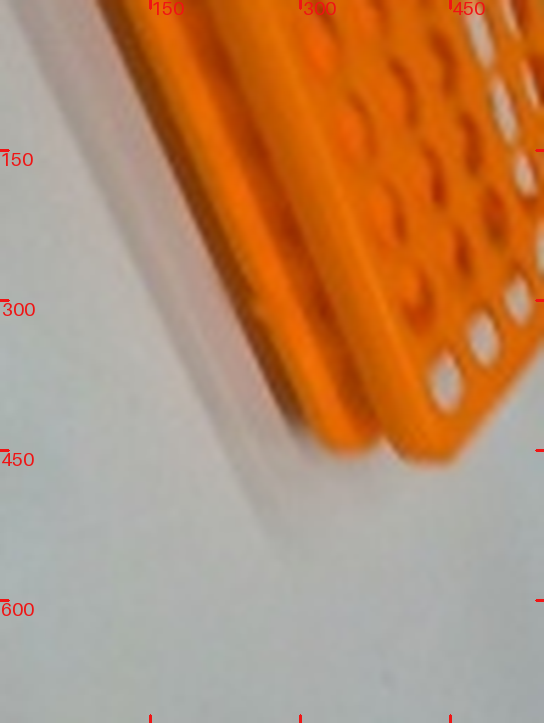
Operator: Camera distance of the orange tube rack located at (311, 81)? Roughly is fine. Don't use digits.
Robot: Twenty-eight centimetres
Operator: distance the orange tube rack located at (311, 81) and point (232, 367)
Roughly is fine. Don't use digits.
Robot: Eight centimetres
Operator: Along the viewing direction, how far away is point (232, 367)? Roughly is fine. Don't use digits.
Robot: Thirty-two centimetres
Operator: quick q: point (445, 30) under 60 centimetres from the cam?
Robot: Yes
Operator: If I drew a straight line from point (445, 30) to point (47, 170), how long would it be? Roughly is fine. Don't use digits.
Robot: Eleven centimetres
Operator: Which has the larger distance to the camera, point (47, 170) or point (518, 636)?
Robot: Point (518, 636)
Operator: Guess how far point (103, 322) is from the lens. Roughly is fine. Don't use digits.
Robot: Twenty-nine centimetres
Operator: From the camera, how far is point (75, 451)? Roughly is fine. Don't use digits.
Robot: Twenty-eight centimetres
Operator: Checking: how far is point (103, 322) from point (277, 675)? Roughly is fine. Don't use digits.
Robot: Eleven centimetres
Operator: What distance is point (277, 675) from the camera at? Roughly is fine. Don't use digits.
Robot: Thirty-three centimetres
